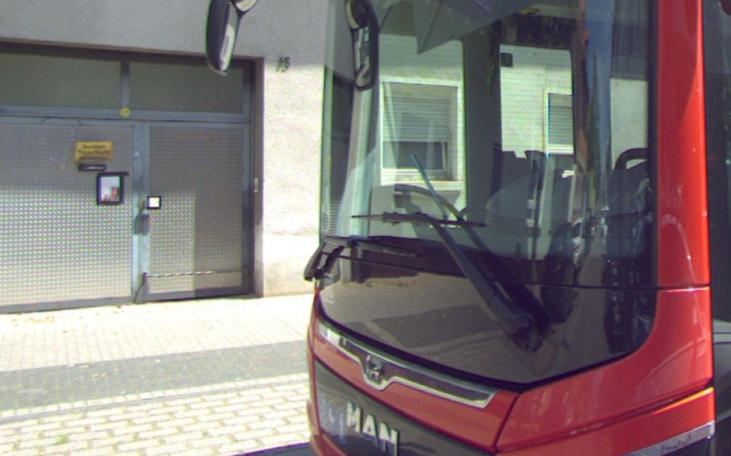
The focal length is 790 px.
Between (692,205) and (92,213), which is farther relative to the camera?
(92,213)

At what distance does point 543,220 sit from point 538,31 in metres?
0.87

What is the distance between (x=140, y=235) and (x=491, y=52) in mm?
7111

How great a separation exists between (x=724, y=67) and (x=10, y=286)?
28.4ft

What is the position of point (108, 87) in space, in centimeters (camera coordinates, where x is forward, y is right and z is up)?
(937, -279, 152)

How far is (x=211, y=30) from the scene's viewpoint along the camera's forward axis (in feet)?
30.9

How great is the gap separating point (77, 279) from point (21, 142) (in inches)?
60.4

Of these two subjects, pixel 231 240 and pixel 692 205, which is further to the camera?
pixel 231 240

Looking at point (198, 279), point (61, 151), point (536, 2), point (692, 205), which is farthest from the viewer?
point (198, 279)

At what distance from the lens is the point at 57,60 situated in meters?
9.19

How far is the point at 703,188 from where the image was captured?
1940 millimetres

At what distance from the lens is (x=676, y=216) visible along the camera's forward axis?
2.10 meters

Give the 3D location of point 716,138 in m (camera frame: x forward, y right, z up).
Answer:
(1.90, 0.90, 0.21)

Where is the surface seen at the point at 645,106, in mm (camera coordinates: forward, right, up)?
(4492, 1661, 685)

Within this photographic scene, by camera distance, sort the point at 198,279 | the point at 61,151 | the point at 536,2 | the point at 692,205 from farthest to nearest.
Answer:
the point at 198,279 → the point at 61,151 → the point at 536,2 → the point at 692,205

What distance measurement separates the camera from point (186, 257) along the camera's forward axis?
387 inches

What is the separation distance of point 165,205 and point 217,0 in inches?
92.2

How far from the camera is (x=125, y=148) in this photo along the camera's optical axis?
374 inches

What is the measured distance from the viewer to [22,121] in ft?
29.8

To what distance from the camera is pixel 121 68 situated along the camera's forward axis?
9404 millimetres

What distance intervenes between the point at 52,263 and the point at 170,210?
4.23 ft

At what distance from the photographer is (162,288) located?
977cm
